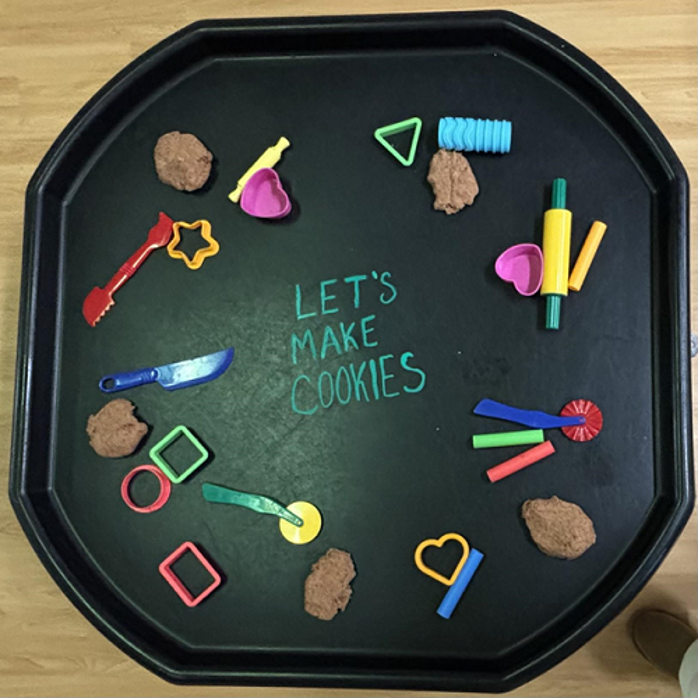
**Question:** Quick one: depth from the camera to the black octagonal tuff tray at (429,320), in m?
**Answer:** ~1.421 metres

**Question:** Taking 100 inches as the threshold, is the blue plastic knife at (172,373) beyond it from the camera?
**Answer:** no

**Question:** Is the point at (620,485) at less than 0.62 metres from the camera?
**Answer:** no

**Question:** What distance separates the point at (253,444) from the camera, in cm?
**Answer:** ~142.6 centimetres

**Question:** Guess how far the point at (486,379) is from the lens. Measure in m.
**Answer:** ~1.406 metres

